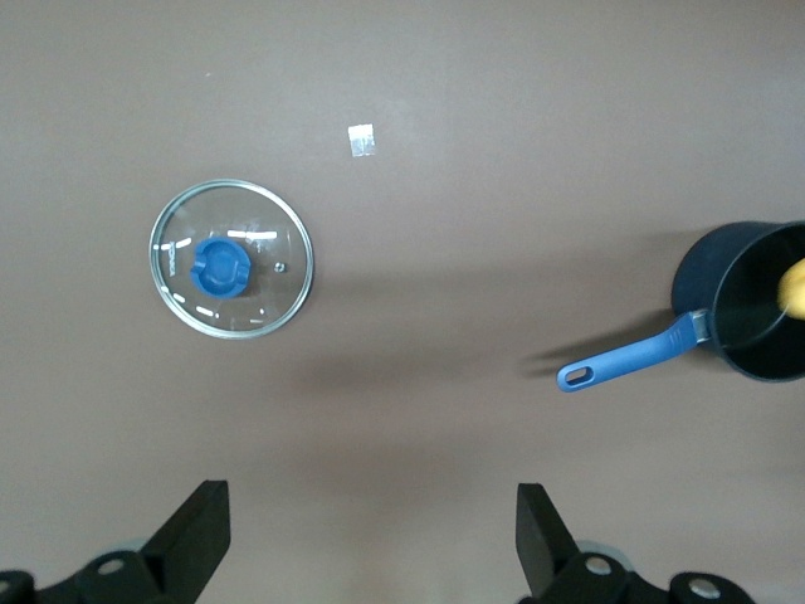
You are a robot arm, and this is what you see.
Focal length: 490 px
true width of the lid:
0.167 m
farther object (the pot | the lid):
the pot
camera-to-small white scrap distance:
0.502 m
